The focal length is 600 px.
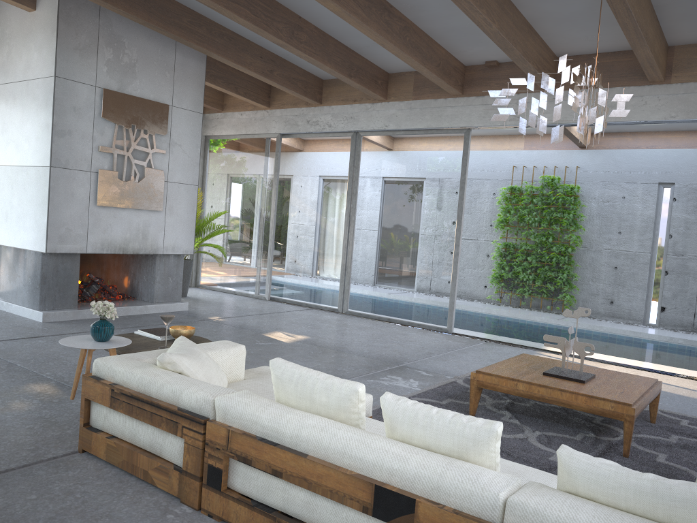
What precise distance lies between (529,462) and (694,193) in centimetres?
833

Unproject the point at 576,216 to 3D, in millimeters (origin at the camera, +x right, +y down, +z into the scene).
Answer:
(4151, -810, 10971)

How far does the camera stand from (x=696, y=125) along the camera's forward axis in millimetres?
9851

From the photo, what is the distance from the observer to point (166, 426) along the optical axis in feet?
9.28

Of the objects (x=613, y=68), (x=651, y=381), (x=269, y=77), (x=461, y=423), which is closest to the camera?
(x=461, y=423)

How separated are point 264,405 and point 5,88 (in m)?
6.45

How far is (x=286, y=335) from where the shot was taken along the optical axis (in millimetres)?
7048

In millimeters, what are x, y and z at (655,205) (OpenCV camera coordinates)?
(5292, -967, 10393)

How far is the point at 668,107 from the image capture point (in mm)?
6468

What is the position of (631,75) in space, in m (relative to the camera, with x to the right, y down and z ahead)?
(3.13, -2.05, 6.66)

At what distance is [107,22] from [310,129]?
3.34m

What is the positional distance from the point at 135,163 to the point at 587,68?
18.3 ft

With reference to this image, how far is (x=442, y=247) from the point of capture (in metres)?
8.20

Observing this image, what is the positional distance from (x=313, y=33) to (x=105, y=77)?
8.08 ft

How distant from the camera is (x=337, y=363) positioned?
580 centimetres

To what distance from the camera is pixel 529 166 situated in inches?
460

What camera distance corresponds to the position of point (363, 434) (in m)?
2.32

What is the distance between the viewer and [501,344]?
7561 mm

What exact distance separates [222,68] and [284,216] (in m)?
2.46

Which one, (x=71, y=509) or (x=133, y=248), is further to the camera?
(x=133, y=248)

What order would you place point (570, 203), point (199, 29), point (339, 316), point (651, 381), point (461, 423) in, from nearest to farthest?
point (461, 423)
point (651, 381)
point (199, 29)
point (339, 316)
point (570, 203)

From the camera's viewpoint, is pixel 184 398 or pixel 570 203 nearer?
pixel 184 398

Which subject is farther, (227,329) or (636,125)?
(636,125)
